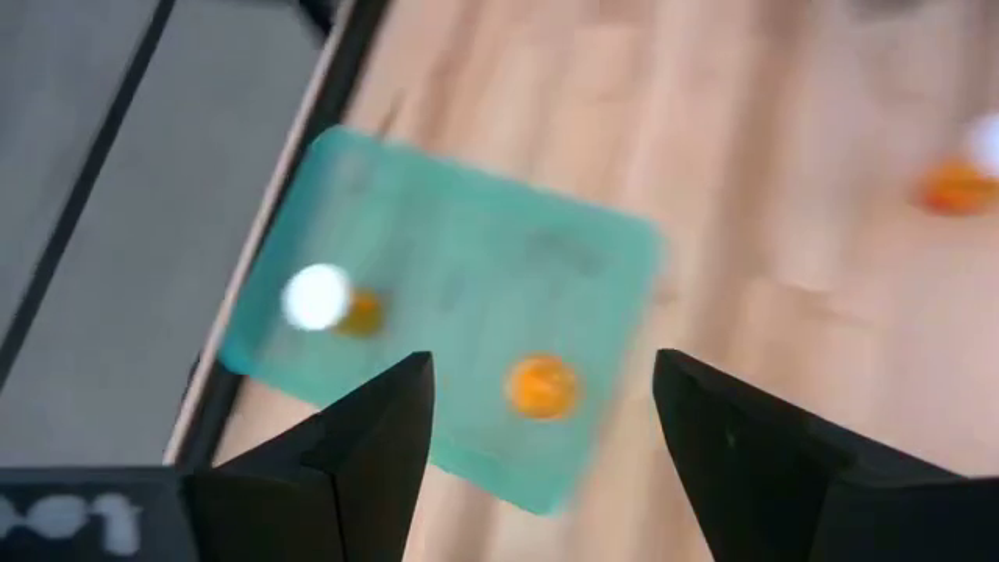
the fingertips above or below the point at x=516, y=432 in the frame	above
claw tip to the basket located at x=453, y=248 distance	30.3 centimetres
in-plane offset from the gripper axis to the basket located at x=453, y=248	left by 5.1 centimetres and down by 5.5 centimetres
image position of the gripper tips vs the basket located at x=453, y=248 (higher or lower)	lower
